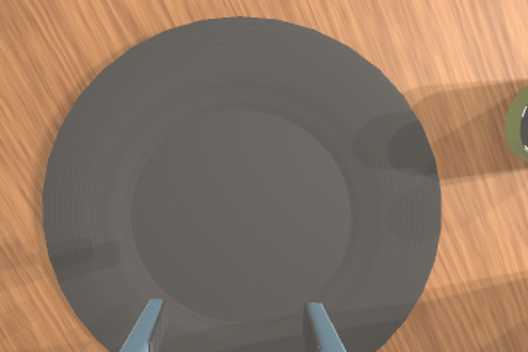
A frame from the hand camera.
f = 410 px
To line the gripper up with the plate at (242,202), it needs to move 3 millimetres to the right.
Moving straight along its axis, the tool tip reaches the level of the plate after 124 millimetres.
To line the gripper up with point (378,80), it should move 82 millimetres to the right and 85 millimetres up.
